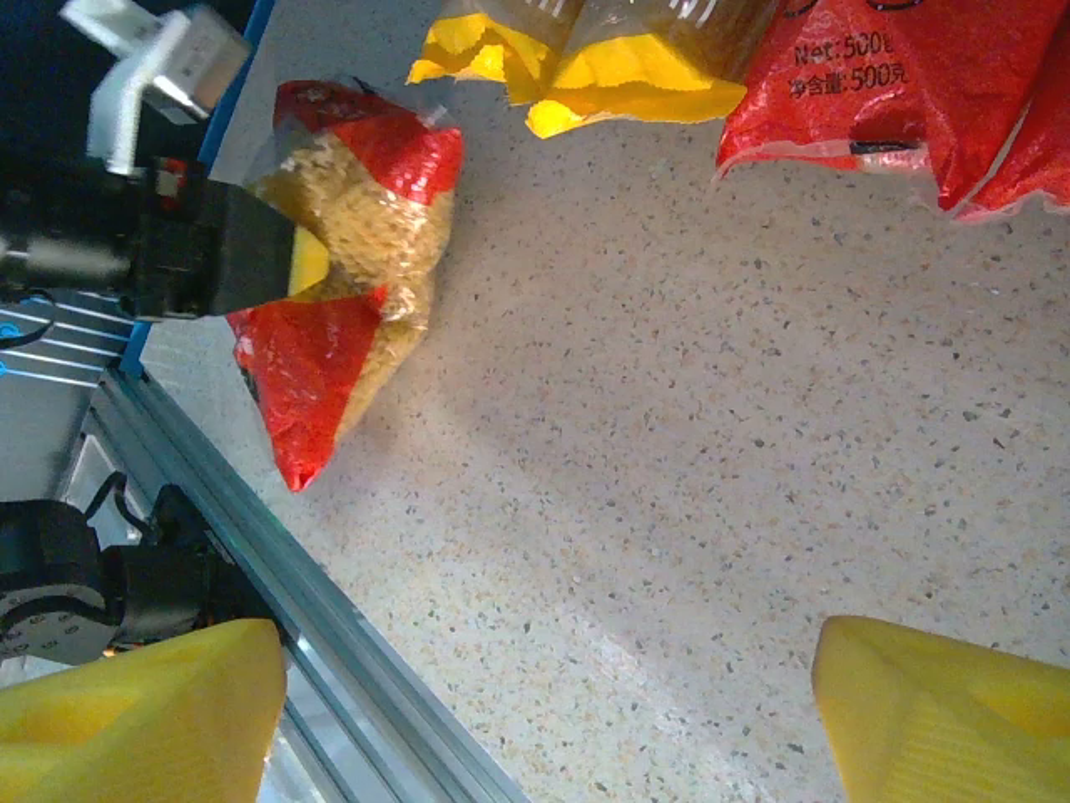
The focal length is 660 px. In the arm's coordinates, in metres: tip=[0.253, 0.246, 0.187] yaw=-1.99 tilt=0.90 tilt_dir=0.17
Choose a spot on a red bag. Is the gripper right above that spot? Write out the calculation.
Red bag: at (1034, 166)
Where the gripper would land: (831, 602)
Gap right in the image ≈ 0.073 m
Gap up in the image ≈ 0.101 m
Image right, in the arm's axes = (cos(yaw), sin(yaw)) = (cos(-1.99), sin(-1.99)) = (-0.407, -0.913)
Image up, in the arm's axes = (-sin(yaw), cos(yaw)) = (0.913, -0.407)
Move = gap right · image right + gap up · image up = 0.073 · (-0.407, -0.913) + 0.101 · (0.913, -0.407) = (0.063, -0.108) m
Goal = tip + move = (0.253, 0.246) + (0.063, -0.108) = (0.316, 0.138) m
Length of the move = √(0.063² + (-0.108)²) = 0.125 m
Lined up (within 0.02 m)? 0.125 ≥ 0.02, so no
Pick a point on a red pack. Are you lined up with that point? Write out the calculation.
Red pack: at (860, 84)
Where the gripper would land: (831, 602)
Gap right in the image ≈ 0.043 m
Gap up in the image ≈ 0.132 m
Image right, in the arm's axes = (cos(yaw), sin(yaw)) = (cos(-1.99), sin(-1.99)) = (-0.407, -0.913)
Image up, in the arm's axes = (-sin(yaw), cos(yaw)) = (0.913, -0.407)
Move = gap right · image right + gap up · image up = 0.043 · (-0.407, -0.913) + 0.132 · (0.913, -0.407) = (0.103, -0.093) m
Goal = tip + move = (0.253, 0.246) + (0.103, -0.093) = (0.356, 0.153) m
Length of the move = √(0.103² + (-0.093)²) = 0.139 m
Lined up (within 0.02 m)? 0.139 ≥ 0.02, so no
